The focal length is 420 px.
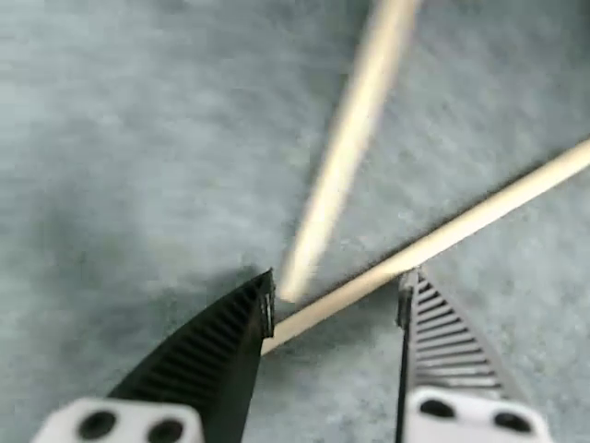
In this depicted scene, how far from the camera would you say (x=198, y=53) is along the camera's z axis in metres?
0.109

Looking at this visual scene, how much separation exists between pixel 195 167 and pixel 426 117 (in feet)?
0.213

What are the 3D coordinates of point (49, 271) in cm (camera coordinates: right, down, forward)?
(-8.1, 1.7, 13.8)

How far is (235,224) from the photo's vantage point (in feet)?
0.411

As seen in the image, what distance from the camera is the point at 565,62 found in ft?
0.331

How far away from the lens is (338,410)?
145 millimetres

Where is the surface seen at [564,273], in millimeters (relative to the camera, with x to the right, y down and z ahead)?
(78, 15, 120)

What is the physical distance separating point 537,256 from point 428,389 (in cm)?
6.5

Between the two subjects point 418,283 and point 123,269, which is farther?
point 123,269

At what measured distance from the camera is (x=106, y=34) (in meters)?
0.112

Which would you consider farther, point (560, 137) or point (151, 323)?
point (151, 323)

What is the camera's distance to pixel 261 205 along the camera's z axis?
12.2cm

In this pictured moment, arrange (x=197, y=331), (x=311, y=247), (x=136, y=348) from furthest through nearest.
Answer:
1. (x=136, y=348)
2. (x=311, y=247)
3. (x=197, y=331)

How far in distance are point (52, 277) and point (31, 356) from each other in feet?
0.123

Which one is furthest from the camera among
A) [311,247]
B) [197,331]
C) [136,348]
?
[136,348]

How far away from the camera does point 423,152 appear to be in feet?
0.368

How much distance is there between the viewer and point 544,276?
0.121 metres

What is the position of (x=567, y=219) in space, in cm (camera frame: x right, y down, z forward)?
(7.5, 0.0, 11.5)

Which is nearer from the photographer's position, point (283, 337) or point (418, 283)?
point (418, 283)

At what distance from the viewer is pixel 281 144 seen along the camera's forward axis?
11.5 centimetres

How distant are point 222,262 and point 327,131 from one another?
5.2 centimetres

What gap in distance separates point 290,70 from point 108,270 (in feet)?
0.281
